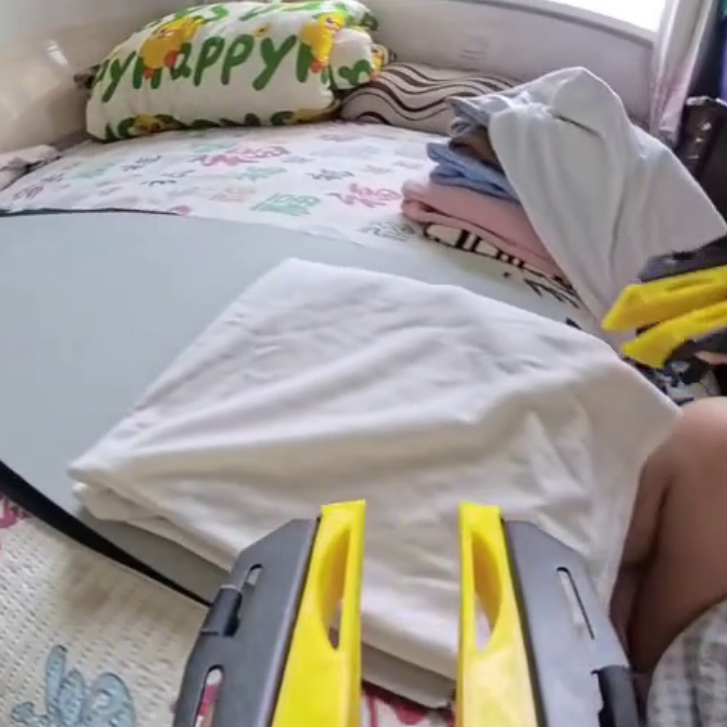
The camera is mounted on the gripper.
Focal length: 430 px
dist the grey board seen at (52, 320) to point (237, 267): 247 millimetres
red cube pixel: no red cube in view
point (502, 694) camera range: 53 millimetres
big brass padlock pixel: big brass padlock not visible
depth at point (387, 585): 214 millimetres
